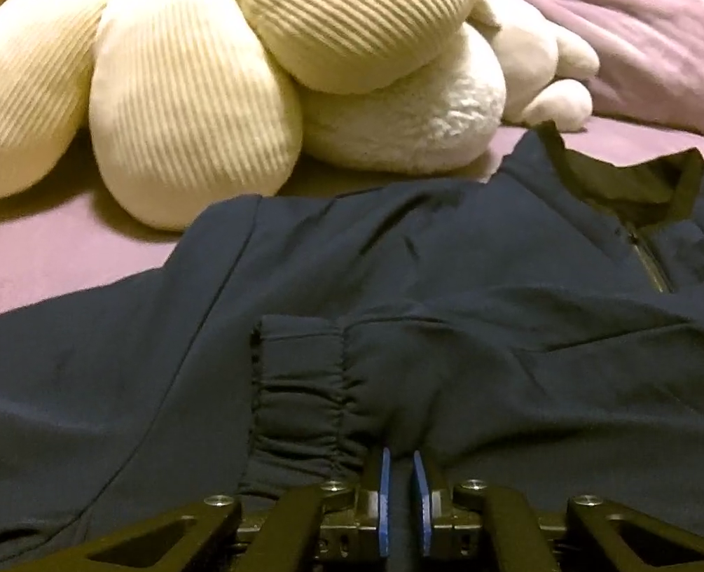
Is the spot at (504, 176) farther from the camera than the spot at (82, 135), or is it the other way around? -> the spot at (82, 135)
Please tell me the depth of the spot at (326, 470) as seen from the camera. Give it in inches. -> 5.5 inches
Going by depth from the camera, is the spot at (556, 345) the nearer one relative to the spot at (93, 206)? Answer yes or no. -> yes
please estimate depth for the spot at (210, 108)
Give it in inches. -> 11.6 inches
